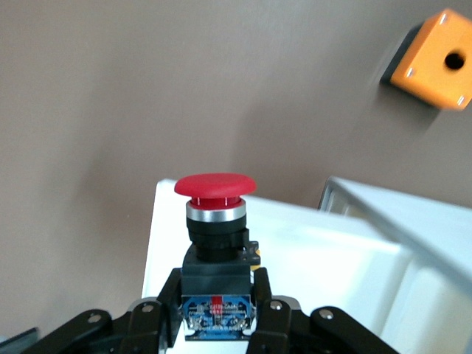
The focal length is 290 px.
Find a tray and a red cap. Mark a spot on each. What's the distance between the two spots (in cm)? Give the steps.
Tray: pixel (331, 254), depth ≈ 24.9 cm
Red cap: pixel (214, 184), depth ≈ 13.8 cm
Gap in the image plane ≈ 11.3 cm
Depth gap = 24.9 − 13.8 = 11.1 cm
Straight-line distance = √(gap in the image plane² + depth gap²) = √(11.3² + 11.1²) = 15.8 cm
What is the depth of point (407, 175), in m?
0.385
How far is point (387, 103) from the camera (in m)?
0.364
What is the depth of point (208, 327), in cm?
14.0
